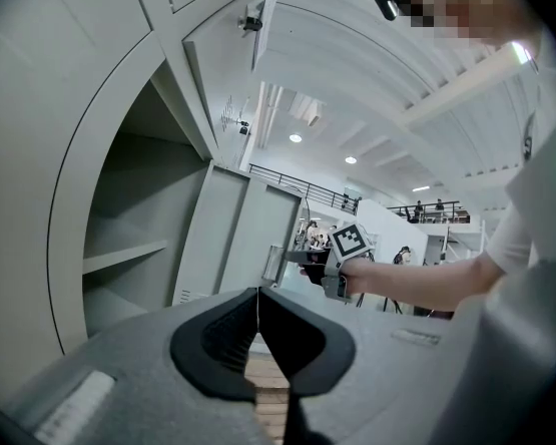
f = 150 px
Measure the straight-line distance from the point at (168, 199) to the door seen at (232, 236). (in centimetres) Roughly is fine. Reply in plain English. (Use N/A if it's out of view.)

distance from the point at (168, 199) to the door seen at (232, 236) is roughly 18 centimetres

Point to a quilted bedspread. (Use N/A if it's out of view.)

N/A

